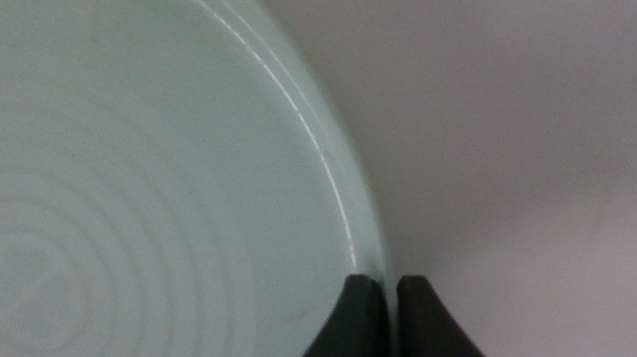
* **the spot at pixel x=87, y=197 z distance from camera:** 0.14 metres
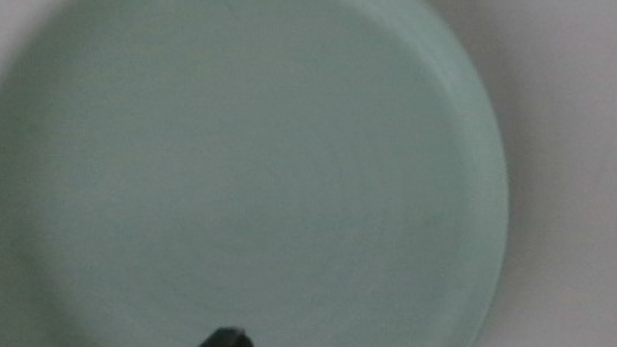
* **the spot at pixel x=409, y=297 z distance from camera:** 0.25 metres
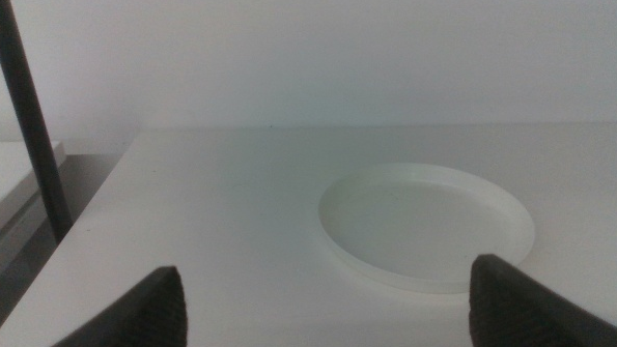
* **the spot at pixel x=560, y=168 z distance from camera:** 0.52 metres
